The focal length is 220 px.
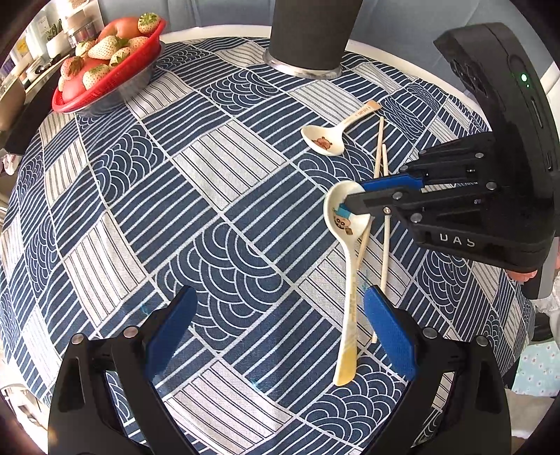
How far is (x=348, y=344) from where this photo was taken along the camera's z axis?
12.8cm

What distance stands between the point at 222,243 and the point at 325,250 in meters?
0.075

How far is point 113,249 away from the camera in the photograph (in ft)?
0.444

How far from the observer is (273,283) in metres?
0.145

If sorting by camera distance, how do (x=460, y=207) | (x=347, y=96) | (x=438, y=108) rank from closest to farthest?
(x=460, y=207)
(x=347, y=96)
(x=438, y=108)

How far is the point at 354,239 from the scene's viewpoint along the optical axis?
0.157 m

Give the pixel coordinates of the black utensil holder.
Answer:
[311, 31]

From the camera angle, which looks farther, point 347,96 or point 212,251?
point 347,96

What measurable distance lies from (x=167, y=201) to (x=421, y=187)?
0.628 ft

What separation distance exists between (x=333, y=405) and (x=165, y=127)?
0.288 meters

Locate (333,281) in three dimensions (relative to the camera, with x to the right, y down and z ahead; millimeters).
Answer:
(40, 39, 151)

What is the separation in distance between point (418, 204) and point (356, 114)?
0.143m

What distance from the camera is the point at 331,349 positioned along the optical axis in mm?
134

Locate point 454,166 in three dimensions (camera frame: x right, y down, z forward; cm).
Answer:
(12.5, -4.3, 11.1)

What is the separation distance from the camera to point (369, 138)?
20.5 cm

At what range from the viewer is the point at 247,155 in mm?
177

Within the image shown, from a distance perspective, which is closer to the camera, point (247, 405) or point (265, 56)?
point (247, 405)

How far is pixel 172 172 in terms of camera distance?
6.45 inches
